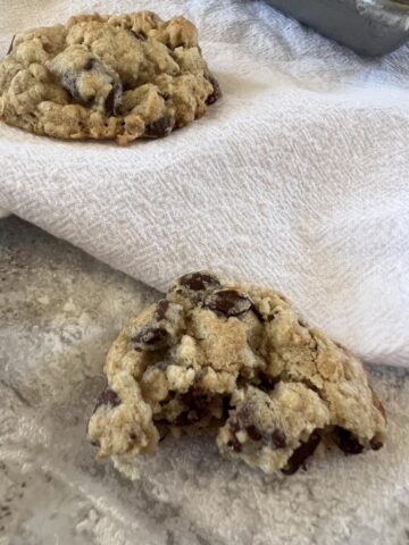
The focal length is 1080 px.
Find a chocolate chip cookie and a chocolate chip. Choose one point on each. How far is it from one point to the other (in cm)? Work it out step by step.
Chocolate chip cookie: pixel (234, 379), depth ≈ 27.1 cm
Chocolate chip: pixel (302, 453), depth ≈ 26.8 cm
Offset across the image ≈ 2.5 cm
Depth offset = 27.1 - 26.8 = 0.3 cm
Total distance = sqrt(offset across the image^2 + depth offset^2) = sqrt(2.5^2 + 0.3^2) = 2.5 cm
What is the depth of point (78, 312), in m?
0.311
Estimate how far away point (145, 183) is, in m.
0.322
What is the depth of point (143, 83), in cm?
35.5
